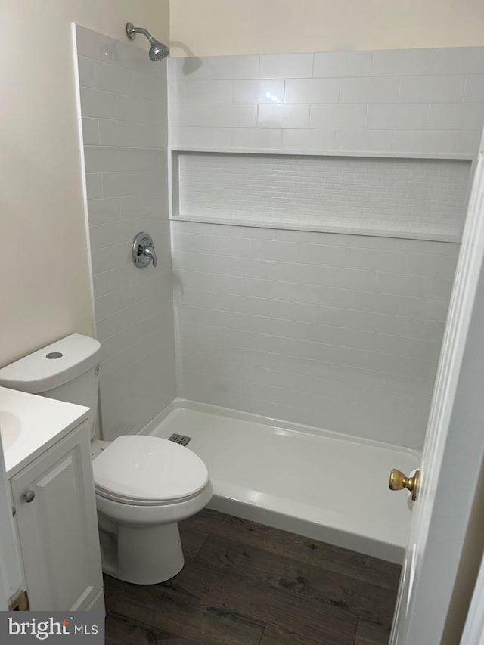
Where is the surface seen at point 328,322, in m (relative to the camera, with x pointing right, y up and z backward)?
(0.45, 0.00, -2.57)

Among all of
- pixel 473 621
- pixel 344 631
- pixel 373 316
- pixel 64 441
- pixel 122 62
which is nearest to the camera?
pixel 473 621

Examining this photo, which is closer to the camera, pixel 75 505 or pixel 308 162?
pixel 75 505

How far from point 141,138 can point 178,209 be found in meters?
0.48

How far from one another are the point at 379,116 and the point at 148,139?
108cm

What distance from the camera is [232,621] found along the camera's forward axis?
1724 mm

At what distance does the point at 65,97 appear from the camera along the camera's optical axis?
1.82 metres

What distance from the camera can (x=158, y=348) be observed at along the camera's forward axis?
2.75 m

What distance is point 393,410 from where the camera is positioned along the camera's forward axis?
258 cm

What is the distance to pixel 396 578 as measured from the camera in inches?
75.6

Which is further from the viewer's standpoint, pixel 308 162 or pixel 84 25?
pixel 308 162

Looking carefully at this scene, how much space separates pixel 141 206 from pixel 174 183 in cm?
34

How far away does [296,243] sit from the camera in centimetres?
251

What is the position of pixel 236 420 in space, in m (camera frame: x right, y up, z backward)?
(-0.03, -0.58, -2.90)

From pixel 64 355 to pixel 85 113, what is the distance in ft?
3.10

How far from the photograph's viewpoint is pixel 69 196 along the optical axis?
75.4 inches

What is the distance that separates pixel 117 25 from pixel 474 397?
6.94 feet

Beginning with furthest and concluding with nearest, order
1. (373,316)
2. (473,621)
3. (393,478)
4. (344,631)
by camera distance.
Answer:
(373,316)
(344,631)
(393,478)
(473,621)

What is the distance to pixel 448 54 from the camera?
2.04 meters

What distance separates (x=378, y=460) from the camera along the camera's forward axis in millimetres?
2572

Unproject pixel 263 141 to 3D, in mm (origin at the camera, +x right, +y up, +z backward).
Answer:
(106, 891, -2404)

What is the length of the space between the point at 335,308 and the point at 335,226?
0.42m

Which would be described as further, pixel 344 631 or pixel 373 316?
pixel 373 316
